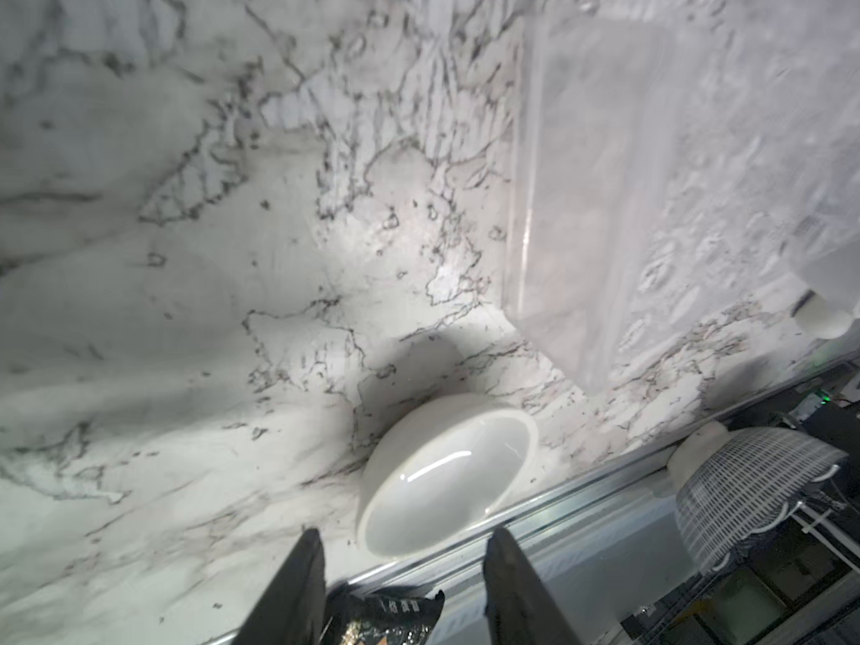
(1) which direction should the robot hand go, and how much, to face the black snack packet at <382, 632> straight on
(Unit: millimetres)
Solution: Left: 8 mm and down: 113 mm
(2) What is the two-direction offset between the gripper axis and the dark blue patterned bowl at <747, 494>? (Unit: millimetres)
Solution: Right: 203 mm and down: 110 mm
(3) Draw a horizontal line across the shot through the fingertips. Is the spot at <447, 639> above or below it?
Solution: Below
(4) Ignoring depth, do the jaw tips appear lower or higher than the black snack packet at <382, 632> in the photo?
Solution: Higher
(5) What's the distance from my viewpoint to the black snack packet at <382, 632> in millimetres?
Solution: 186 mm
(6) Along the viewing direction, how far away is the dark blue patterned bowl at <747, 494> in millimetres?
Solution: 245 mm
